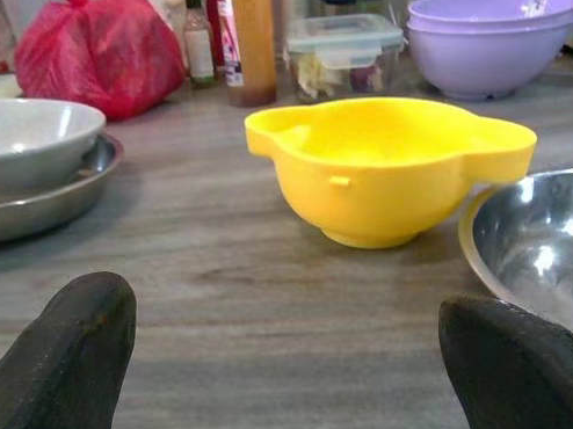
Query: In a per-half count of items, which half's total, right or left, does the steel bowl at <542, 238> not add to?
Result: left
Query: Splitting the image down the middle, would the right piece hold more or less of the steel bowl at <542, 238> than the left piece?
Result: more
